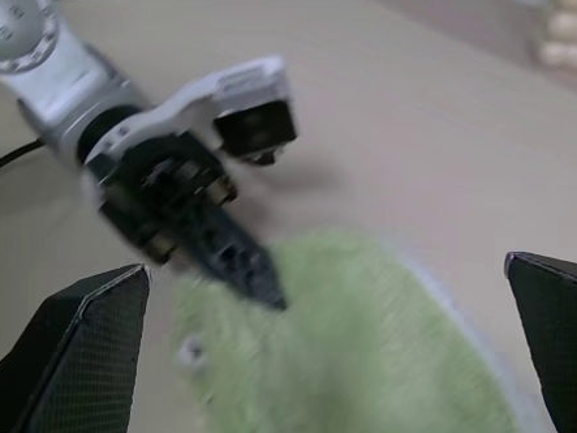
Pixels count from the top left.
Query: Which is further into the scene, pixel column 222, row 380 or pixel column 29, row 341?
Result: pixel column 222, row 380
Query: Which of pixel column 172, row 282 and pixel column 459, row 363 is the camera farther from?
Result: pixel column 172, row 282
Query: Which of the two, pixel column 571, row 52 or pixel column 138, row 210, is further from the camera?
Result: pixel column 571, row 52
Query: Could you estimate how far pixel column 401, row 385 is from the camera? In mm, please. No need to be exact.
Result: about 218 mm
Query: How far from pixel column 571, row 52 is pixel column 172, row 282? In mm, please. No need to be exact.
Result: about 475 mm
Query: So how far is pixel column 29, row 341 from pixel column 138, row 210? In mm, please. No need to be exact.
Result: about 176 mm
